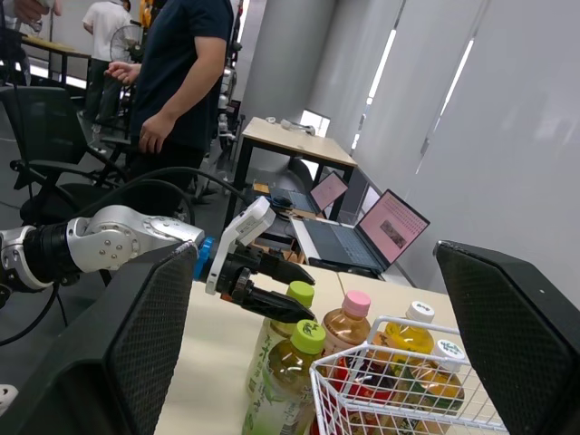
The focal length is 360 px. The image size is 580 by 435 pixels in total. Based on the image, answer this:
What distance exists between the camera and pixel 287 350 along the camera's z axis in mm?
336

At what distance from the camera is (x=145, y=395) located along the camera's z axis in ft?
0.216

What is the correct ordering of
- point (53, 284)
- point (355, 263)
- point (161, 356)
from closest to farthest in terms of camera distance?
point (161, 356), point (53, 284), point (355, 263)

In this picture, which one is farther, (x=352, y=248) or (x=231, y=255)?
(x=352, y=248)

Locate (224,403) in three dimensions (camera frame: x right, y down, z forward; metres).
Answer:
(-0.076, 0.218, 0.410)

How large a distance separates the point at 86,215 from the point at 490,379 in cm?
41.6

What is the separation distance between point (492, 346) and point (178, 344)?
73 millimetres

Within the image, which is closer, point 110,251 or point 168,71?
point 110,251

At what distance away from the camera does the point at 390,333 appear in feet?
1.396

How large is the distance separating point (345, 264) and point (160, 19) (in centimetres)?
91.1

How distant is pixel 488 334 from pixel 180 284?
0.073m

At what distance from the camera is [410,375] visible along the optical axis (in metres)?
0.355

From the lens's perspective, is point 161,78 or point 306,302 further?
point 161,78

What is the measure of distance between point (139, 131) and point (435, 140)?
1032 millimetres

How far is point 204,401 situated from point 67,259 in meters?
0.218

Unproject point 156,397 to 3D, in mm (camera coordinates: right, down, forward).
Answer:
(-27, 37, 71)

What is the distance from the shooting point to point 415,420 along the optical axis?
0.339m

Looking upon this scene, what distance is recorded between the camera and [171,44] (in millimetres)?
1044

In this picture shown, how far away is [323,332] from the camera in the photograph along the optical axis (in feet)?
1.099

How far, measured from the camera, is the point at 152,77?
1073 millimetres

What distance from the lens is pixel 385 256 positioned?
3.563 ft

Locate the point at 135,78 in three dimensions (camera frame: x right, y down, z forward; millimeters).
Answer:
(-557, -505, 1274)

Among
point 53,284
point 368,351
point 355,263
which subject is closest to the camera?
point 368,351
